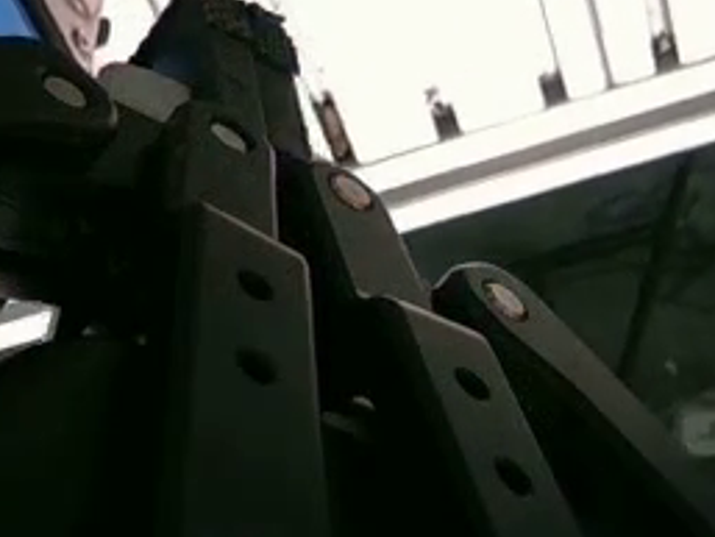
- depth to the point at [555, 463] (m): 0.117
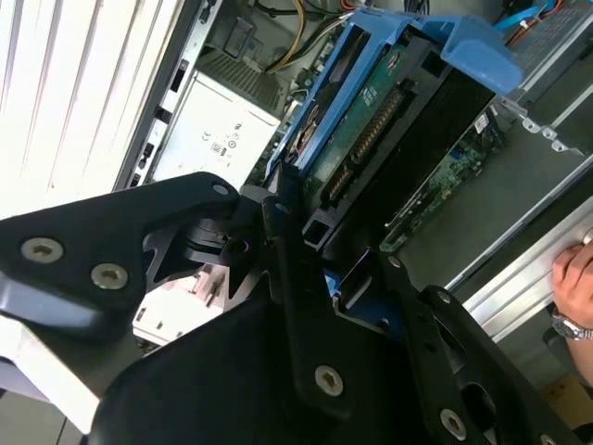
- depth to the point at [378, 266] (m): 0.123
